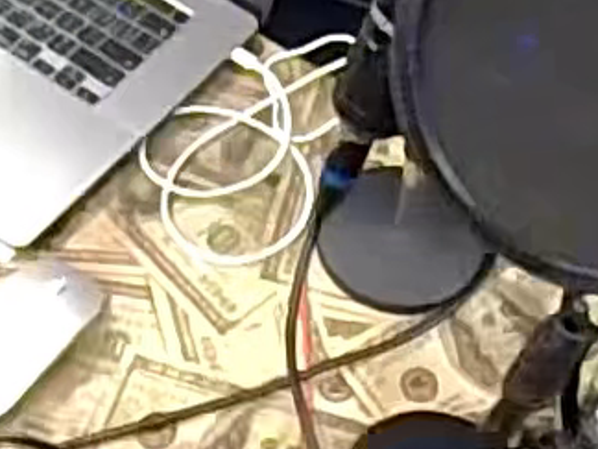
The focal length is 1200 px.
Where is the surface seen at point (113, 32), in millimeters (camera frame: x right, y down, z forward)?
(-128, -132, 832)

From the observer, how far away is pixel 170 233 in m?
0.760

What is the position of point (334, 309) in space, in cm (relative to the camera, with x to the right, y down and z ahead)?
(2.2, 5.2, 73.4)

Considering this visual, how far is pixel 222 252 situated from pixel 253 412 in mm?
112

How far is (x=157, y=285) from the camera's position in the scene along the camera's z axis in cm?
73.6

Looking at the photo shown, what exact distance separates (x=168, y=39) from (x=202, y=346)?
0.775ft

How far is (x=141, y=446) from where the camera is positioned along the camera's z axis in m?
0.675

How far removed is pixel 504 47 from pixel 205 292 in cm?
25.1

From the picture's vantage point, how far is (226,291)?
739 millimetres

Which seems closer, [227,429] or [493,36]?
[227,429]

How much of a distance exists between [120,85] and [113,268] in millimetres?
138

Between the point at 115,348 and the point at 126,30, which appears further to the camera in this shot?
the point at 126,30

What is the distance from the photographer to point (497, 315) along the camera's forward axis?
0.744 meters

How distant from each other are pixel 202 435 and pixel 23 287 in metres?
0.140

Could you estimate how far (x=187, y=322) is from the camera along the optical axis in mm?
723

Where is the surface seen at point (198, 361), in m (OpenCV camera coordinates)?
(-0.060, 0.081, 0.710)

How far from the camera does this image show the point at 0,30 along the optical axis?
823 mm

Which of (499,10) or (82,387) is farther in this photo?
(499,10)

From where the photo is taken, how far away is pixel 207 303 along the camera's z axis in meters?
0.732

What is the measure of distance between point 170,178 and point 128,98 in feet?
0.216

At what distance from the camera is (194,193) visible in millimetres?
779
